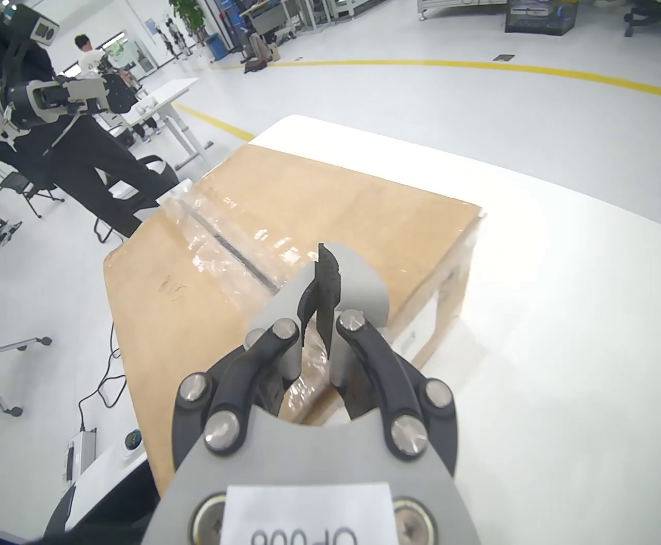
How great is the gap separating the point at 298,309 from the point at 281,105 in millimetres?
2912

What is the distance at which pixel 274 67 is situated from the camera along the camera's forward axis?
3.327m

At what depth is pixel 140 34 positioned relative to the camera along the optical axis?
4774 millimetres

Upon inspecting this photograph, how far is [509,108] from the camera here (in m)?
1.342

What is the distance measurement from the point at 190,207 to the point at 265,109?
9.245ft

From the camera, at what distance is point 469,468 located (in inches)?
7.77

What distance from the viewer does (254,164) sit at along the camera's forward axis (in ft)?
0.901

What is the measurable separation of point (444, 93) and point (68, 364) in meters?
2.981

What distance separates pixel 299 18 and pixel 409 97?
3773mm

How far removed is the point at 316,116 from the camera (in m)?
2.079

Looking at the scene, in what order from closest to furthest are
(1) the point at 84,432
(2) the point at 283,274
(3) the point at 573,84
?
1. (2) the point at 283,274
2. (1) the point at 84,432
3. (3) the point at 573,84

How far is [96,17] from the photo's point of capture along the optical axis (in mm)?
4234

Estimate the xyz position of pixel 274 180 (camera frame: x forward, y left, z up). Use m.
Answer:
(0.235, 0.045, 0.079)

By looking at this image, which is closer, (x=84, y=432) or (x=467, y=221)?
(x=467, y=221)

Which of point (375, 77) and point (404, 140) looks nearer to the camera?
point (404, 140)

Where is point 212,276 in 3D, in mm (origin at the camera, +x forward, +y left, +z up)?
(193, 85, -10)

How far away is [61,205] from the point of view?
3282 millimetres

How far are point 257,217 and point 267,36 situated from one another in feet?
17.934

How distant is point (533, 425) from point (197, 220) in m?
0.364

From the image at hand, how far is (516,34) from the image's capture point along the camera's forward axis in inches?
69.70

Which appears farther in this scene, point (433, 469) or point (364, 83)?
point (364, 83)

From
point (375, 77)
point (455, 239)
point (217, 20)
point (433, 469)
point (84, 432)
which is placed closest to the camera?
point (433, 469)

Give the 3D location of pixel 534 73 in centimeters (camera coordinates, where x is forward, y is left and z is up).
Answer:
(144.0, -139.0, 124.5)
